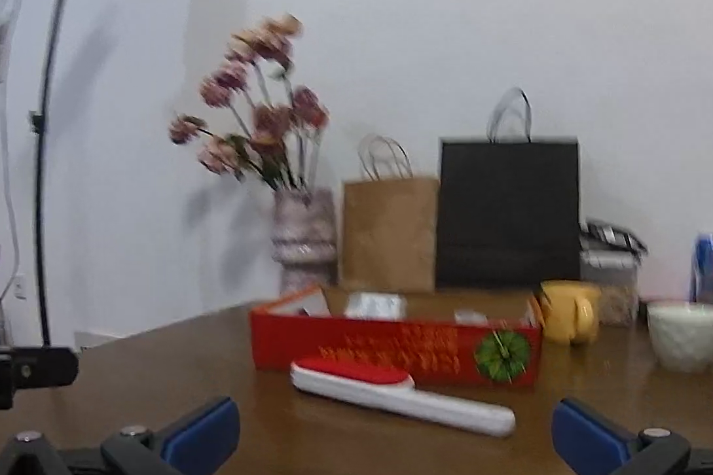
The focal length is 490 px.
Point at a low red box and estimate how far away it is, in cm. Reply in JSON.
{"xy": [442, 351], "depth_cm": 50.9}
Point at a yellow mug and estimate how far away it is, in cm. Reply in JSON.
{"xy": [569, 303], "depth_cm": 69.0}
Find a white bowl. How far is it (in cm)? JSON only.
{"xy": [686, 333], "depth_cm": 52.0}
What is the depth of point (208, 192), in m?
1.14
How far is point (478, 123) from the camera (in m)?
0.94
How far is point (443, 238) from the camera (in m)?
0.88
